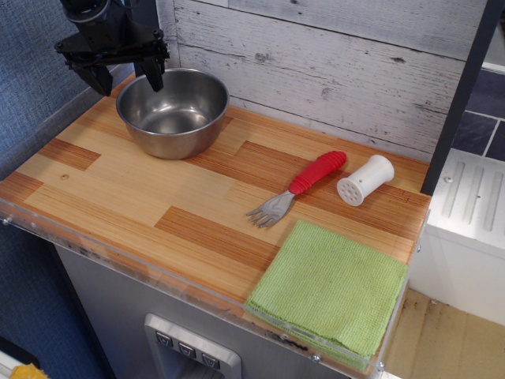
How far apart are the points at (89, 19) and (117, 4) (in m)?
0.050
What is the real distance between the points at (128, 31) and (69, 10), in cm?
6.2
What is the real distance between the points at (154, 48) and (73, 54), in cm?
7.7
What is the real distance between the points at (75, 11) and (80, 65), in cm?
7.0
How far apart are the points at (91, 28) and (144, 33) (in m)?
0.048
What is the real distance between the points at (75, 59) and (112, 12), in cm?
6.7
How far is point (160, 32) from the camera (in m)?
0.434
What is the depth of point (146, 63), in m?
0.447
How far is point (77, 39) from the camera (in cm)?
44.4
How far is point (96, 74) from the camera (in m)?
0.469
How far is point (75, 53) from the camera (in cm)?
44.1
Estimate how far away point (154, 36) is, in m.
0.433
